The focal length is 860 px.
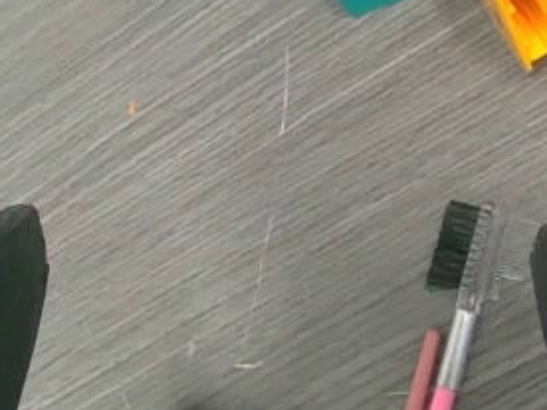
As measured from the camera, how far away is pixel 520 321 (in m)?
0.220

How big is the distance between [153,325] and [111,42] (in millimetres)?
98

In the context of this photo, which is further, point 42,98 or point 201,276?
point 42,98

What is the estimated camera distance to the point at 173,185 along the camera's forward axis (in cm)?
27.0

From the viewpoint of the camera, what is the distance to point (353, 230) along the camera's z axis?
0.243 meters

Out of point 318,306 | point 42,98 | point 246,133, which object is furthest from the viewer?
point 42,98

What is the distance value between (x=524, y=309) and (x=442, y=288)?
22mm

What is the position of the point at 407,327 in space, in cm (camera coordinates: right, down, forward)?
(3.6, 3.3, 23.2)

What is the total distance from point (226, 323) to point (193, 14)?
10.2cm

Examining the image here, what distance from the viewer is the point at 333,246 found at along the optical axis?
24.5cm

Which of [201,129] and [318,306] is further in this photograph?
[201,129]

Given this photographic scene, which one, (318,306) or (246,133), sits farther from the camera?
(246,133)

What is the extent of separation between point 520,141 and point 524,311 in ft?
0.150

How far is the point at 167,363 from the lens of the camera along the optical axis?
10.15 inches

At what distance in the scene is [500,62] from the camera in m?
0.237

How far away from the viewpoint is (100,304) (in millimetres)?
271

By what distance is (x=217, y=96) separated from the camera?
0.270 meters

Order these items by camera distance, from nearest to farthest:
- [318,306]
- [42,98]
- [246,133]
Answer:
[318,306] < [246,133] < [42,98]

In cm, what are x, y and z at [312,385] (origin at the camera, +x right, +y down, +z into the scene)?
(1.1, 4.9, 23.9)

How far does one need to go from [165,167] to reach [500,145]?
0.342 feet

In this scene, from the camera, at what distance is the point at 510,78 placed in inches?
9.24

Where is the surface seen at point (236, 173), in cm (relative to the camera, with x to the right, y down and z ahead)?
(-1.1, -1.0, 26.2)
